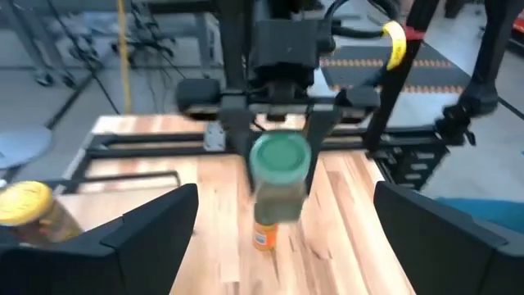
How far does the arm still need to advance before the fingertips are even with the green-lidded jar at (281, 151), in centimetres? That'd be 9.5 cm.
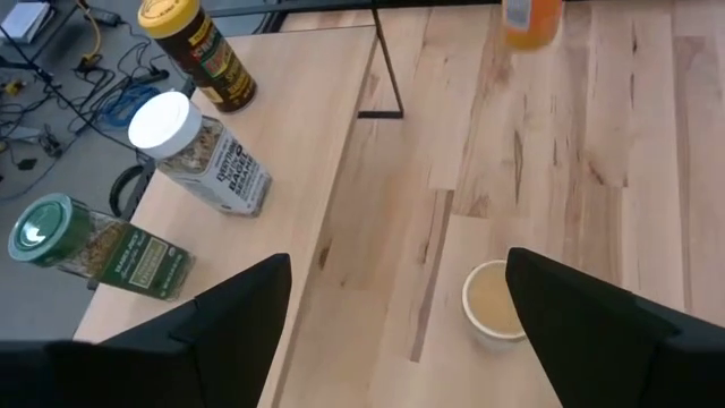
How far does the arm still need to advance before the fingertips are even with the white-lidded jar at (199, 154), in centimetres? That'd be 14.3 cm.
